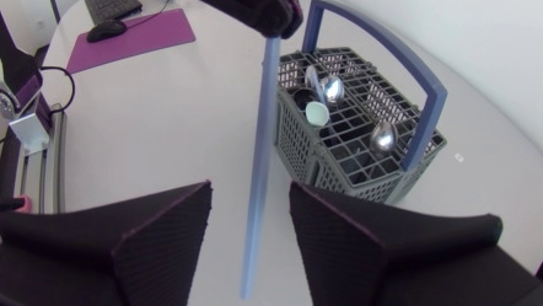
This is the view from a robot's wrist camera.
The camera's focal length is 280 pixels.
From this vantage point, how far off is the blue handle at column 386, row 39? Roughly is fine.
Maybe 9 in.
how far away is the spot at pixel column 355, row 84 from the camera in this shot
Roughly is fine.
Somewhere near 14 in.
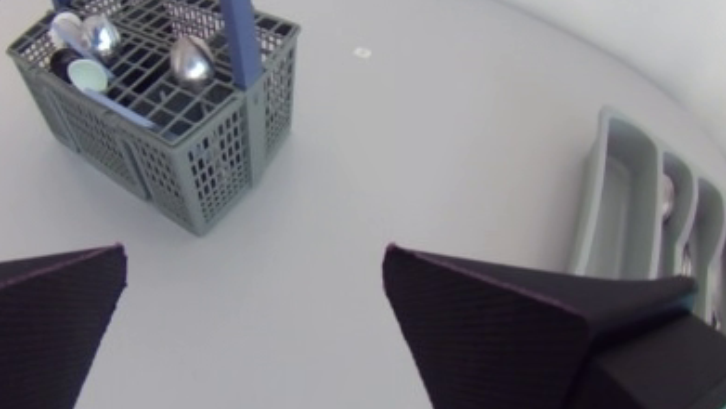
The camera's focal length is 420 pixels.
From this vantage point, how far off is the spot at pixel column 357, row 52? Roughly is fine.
Maybe 19 in.
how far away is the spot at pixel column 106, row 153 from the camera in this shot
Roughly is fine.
Somewhere near 11 in.
